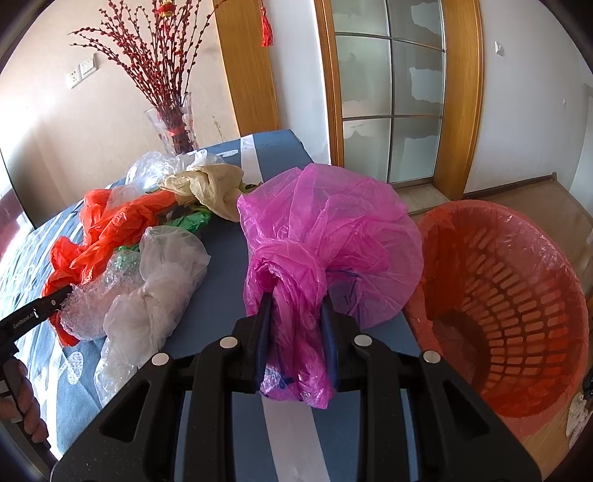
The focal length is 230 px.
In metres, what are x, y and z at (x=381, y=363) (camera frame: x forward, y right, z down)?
(0.063, 0.027, 0.039)

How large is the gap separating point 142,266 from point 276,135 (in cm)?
38.9

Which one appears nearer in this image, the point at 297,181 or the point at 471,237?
the point at 297,181

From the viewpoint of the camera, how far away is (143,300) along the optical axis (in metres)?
0.136

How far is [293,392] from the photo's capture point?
88 millimetres

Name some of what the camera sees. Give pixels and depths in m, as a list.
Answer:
- bunched pink plastic bag [326,237]: 0.128 m

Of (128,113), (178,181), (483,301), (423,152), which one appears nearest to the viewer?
(178,181)

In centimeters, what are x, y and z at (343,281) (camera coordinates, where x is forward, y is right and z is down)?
(12.6, 2.7, 2.3)

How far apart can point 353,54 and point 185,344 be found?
1.332 meters

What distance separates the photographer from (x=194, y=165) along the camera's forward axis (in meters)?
0.270

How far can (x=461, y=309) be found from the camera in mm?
326

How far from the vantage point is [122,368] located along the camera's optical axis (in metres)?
0.109

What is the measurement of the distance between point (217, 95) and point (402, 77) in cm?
105.5

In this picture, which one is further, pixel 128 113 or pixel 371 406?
pixel 128 113

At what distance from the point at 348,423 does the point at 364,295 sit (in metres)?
0.079

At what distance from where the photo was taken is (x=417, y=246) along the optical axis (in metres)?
0.142

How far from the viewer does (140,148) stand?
72.8 cm

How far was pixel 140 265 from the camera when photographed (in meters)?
0.154
